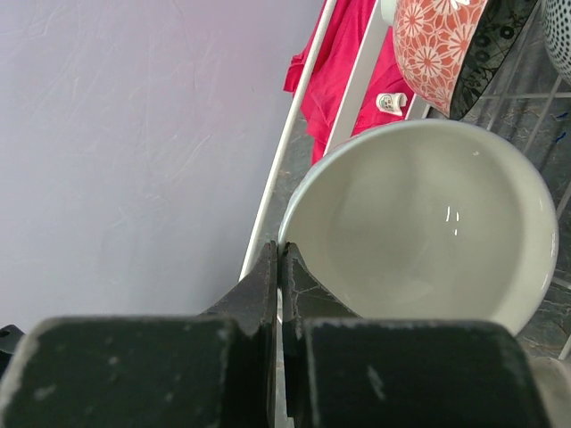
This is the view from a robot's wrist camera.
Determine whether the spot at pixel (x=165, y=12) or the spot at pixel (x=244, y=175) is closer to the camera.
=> The spot at pixel (x=165, y=12).
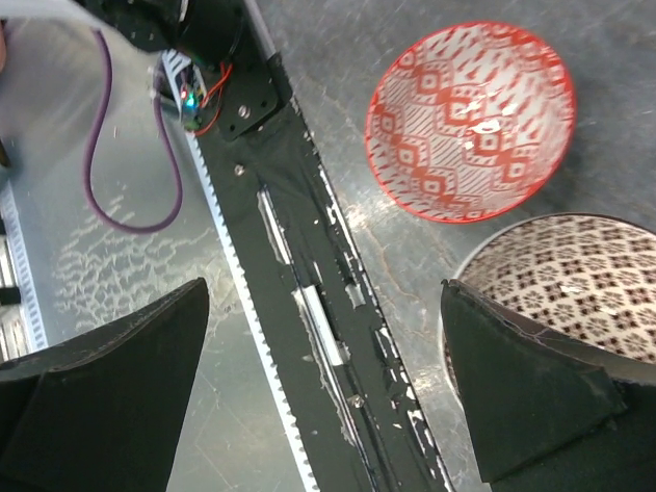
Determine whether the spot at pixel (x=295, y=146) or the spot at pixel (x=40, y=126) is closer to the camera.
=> The spot at pixel (x=295, y=146).
